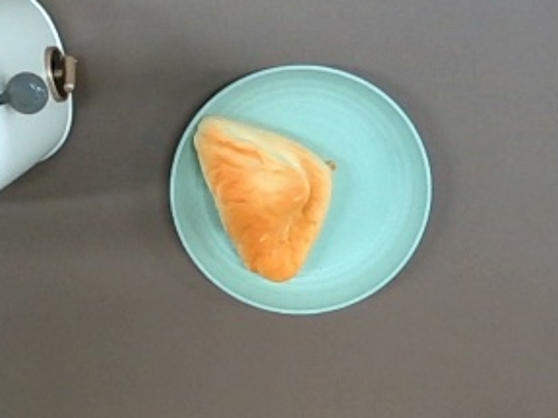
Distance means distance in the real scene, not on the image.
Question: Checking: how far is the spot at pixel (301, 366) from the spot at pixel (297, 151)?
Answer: 19.4 cm

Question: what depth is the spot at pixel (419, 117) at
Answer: 56.6 cm

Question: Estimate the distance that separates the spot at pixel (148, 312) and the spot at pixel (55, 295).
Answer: 7.8 cm

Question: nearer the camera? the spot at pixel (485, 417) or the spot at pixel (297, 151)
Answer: the spot at pixel (297, 151)

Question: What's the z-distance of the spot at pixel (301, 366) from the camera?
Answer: 63.3 cm

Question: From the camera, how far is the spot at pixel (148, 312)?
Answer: 62.2 cm

